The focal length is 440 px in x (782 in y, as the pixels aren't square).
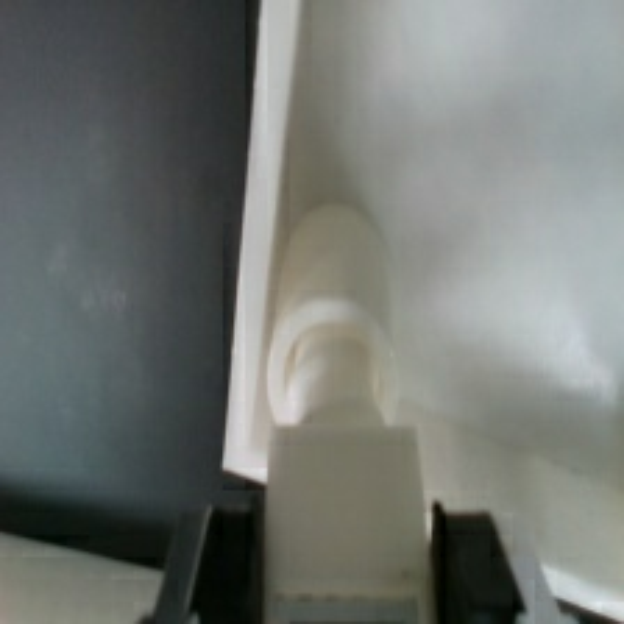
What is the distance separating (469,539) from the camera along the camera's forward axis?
7.3cm

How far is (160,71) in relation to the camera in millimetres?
118

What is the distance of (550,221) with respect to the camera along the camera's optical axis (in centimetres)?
12.2

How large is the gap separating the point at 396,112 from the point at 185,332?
0.266ft

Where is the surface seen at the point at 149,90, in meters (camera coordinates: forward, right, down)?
(0.120, -0.046, -0.033)

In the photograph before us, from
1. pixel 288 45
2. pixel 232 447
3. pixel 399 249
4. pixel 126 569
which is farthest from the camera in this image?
pixel 126 569

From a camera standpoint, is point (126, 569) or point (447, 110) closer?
point (447, 110)

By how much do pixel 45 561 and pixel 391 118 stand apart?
7.35 inches

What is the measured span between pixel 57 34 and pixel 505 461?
136mm

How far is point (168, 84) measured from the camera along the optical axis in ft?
0.392

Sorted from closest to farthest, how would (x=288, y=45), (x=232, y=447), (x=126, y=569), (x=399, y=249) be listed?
(x=288, y=45) → (x=399, y=249) → (x=232, y=447) → (x=126, y=569)

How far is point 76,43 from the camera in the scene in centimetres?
11.8

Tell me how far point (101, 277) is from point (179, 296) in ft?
0.084

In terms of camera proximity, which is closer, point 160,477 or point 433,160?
point 433,160

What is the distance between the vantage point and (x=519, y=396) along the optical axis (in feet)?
0.472

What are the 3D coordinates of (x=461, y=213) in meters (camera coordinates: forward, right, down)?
(0.123, 0.040, -0.015)

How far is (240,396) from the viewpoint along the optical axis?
15.3 centimetres

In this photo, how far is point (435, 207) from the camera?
0.405 feet

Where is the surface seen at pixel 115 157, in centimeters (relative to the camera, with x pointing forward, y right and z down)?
(12.8, -5.8, -2.4)

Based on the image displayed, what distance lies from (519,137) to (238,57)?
7.4 centimetres

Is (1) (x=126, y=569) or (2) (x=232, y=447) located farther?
(1) (x=126, y=569)

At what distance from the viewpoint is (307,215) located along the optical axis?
10.0 centimetres

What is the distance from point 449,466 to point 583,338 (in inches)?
2.01
